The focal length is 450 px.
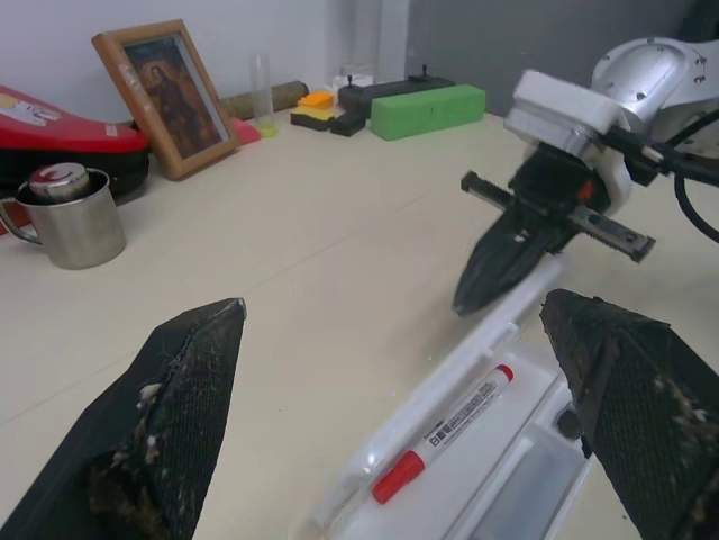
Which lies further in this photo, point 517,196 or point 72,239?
point 72,239

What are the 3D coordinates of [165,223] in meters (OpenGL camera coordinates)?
(-0.211, 0.053, -0.477)

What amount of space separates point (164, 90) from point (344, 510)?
20.15 inches

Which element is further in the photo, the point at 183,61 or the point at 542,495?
the point at 183,61

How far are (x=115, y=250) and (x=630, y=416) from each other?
0.45 m

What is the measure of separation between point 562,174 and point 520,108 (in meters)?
0.04

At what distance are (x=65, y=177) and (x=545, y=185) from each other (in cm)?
39.6

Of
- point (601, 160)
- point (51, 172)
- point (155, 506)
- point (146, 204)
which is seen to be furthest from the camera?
point (146, 204)

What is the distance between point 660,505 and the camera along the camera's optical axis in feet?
0.21

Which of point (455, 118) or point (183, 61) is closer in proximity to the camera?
point (183, 61)

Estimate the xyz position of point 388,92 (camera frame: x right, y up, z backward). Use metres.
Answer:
(0.046, 0.296, -0.728)

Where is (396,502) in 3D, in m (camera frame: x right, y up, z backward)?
(0.020, -0.129, -0.246)

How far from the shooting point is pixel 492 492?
0.25m

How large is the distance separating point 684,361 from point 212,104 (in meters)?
0.63

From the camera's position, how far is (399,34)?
82.8cm

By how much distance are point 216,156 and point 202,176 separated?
38mm

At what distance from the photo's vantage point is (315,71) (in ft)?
2.65

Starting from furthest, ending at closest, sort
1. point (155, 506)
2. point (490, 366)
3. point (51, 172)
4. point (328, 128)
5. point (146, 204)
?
point (328, 128)
point (146, 204)
point (51, 172)
point (490, 366)
point (155, 506)

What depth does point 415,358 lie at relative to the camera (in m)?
0.33

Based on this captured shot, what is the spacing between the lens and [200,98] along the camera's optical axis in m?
0.57

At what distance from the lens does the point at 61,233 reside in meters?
0.39

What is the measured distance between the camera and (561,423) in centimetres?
28.4

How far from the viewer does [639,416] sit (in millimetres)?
70
